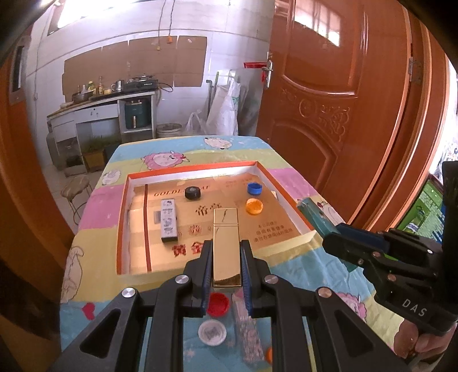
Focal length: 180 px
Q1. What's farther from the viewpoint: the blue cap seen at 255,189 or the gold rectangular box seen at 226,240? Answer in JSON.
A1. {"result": "blue cap"}

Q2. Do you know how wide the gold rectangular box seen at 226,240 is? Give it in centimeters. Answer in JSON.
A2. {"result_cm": 1.7}

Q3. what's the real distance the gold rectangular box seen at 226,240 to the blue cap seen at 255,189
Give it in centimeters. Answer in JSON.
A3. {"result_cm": 23.4}

